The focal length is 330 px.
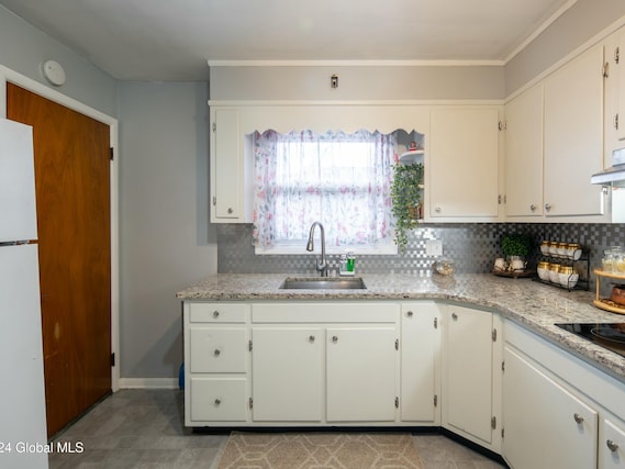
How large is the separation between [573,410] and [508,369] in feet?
1.52

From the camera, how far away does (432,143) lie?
2255 millimetres

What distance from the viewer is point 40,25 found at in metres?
1.96

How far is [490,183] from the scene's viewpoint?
224 centimetres

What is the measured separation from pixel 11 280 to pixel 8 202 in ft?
0.92

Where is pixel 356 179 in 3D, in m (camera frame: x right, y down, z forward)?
(0.35, -0.43, 2.54)

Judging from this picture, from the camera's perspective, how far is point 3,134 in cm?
119

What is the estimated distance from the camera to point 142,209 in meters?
2.67

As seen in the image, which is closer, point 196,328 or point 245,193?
point 196,328

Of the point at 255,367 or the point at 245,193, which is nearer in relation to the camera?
the point at 255,367

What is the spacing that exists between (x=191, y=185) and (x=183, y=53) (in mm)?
933

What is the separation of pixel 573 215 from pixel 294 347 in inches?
65.0

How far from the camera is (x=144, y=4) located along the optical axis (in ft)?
5.76

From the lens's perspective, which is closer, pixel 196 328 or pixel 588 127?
pixel 588 127

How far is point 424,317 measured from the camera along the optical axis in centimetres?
191

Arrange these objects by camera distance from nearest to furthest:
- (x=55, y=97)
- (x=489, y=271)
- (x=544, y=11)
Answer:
(x=544, y=11)
(x=55, y=97)
(x=489, y=271)

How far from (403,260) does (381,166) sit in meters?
0.76

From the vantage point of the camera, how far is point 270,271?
2588 mm

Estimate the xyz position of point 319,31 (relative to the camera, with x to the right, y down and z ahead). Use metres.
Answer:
(0.04, -1.21, 1.94)

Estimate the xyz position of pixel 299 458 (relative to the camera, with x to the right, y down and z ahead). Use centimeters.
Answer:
(-7, 124, 181)

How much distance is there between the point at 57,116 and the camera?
6.87 ft

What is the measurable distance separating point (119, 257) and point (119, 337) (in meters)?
0.65

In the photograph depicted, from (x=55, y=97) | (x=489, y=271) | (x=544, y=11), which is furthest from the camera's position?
(x=489, y=271)
